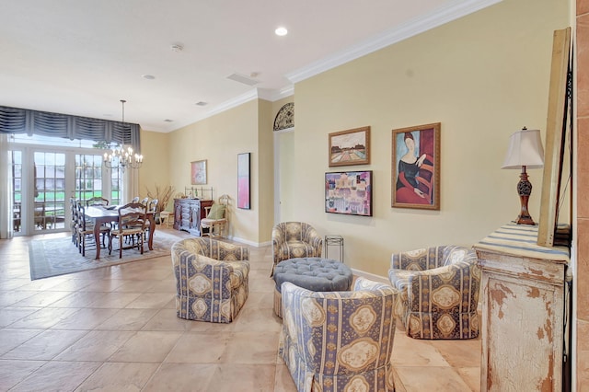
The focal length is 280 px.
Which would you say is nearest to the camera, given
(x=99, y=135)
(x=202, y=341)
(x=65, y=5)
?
(x=202, y=341)

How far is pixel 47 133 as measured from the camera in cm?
738

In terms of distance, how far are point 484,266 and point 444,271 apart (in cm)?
113

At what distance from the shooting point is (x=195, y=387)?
186cm

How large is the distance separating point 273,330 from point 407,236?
1.97 m

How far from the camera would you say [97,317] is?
2.85 meters

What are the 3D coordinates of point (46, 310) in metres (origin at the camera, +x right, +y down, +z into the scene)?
(-2.69, 1.24, 3.01)

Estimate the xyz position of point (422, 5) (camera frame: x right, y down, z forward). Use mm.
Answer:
(1395, -2076, 3014)

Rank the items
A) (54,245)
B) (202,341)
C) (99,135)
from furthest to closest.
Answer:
(99,135), (54,245), (202,341)

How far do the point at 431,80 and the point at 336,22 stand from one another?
1.32 m

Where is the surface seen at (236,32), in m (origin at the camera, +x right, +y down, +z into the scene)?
(-0.75, -2.10, 3.56)

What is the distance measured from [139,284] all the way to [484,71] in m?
4.87

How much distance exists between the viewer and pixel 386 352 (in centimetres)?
168

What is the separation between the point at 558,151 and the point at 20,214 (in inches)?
411

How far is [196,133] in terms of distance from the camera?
8047mm

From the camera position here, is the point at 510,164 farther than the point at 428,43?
No

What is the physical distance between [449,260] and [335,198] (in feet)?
6.25

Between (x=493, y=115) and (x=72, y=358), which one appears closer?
(x=72, y=358)

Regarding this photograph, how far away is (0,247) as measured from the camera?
6.07 meters

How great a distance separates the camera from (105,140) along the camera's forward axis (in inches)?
328

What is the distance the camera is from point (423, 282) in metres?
2.37

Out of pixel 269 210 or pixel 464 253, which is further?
pixel 269 210

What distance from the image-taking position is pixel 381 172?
12.2ft
